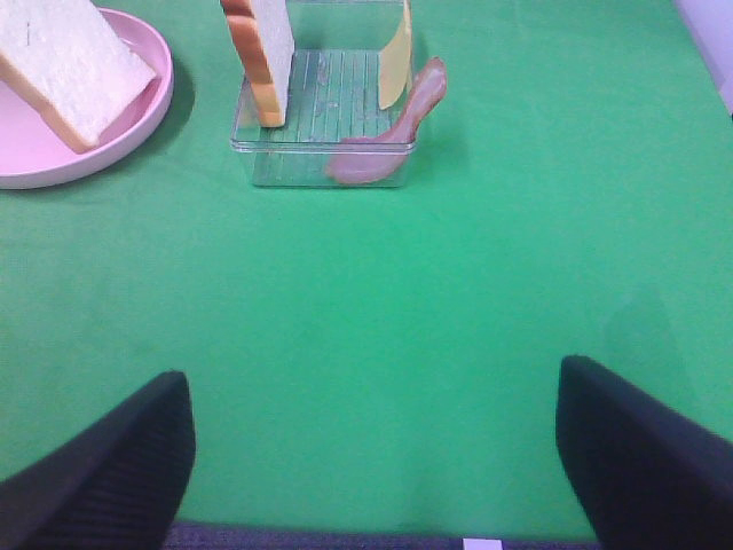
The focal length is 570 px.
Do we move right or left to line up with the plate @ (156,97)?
left
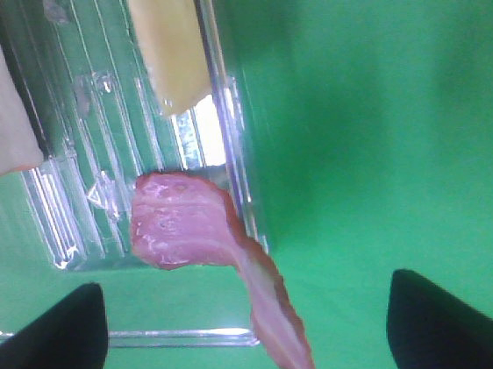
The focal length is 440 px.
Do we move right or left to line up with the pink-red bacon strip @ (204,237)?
left
